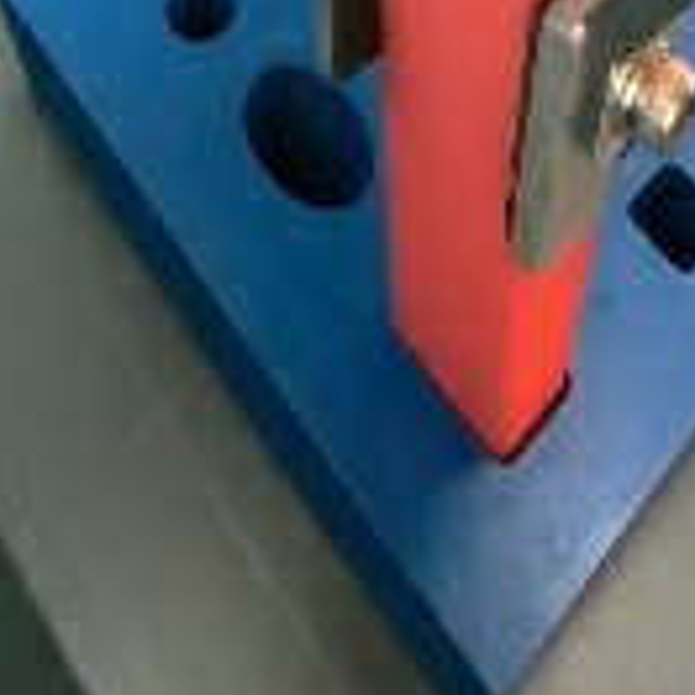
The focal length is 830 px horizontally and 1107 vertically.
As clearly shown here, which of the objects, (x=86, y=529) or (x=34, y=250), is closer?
(x=86, y=529)

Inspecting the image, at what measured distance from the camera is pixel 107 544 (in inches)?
9.72

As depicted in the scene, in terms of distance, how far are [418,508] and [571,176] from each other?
0.086 meters

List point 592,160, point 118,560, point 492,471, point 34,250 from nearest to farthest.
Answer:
1. point 592,160
2. point 492,471
3. point 118,560
4. point 34,250

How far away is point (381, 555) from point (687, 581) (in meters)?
0.102

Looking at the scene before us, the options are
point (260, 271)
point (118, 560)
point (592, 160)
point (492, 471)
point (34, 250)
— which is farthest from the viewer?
point (34, 250)

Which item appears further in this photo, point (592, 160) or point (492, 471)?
point (492, 471)

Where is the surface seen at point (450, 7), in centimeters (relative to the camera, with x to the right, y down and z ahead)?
(1.7, -4.3, 13.5)

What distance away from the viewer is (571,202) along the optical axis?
0.135 meters

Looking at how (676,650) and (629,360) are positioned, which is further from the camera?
(676,650)

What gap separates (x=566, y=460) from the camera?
20.2cm

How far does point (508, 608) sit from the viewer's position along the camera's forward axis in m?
0.189

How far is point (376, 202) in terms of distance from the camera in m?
0.231

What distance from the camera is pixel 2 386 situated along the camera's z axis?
0.266 m

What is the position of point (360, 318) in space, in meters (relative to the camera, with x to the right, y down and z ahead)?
(0.004, -0.006, 0.217)

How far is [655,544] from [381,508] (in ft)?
0.327

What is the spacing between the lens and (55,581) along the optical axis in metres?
0.243

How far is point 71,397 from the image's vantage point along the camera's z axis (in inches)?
10.41

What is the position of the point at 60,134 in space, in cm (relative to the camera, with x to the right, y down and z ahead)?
(-10.4, -5.8, 30.3)

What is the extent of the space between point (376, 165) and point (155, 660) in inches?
4.76

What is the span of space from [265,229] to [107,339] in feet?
0.245

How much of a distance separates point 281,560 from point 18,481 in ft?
0.267

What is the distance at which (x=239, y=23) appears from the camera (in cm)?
25.5
